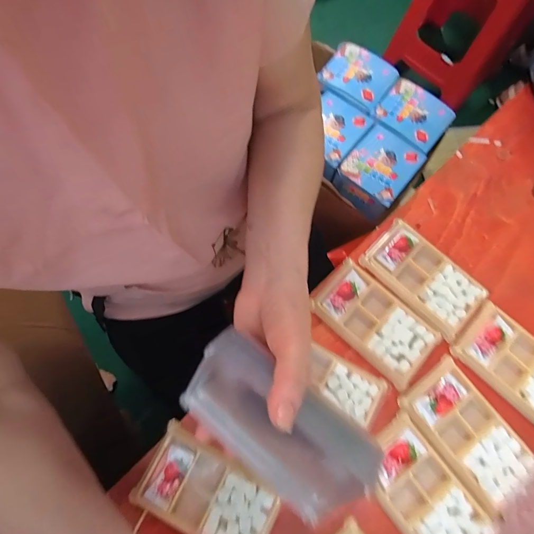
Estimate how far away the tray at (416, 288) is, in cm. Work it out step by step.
Endpoints: (377, 239), (470, 320)
Real size ≈ 14.8 cm
Size in pixels = √((470 - 377)² + (320 - 239)²) = 123 px
Focal length ≈ 320 px
Distance from the camera = focal length × real size / size in pixels = 320 × 14.8 / 123 = 38.5 cm
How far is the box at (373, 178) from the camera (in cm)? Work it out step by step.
Endpoints: (404, 140), (352, 204)
Real size ≈ 19.8 cm
Size in pixels = √((404 - 352)² + (204 - 140)²) = 82 px
Distance from the camera = focal length × real size / size in pixels = 320 × 19.8 / 82 = 77.3 cm
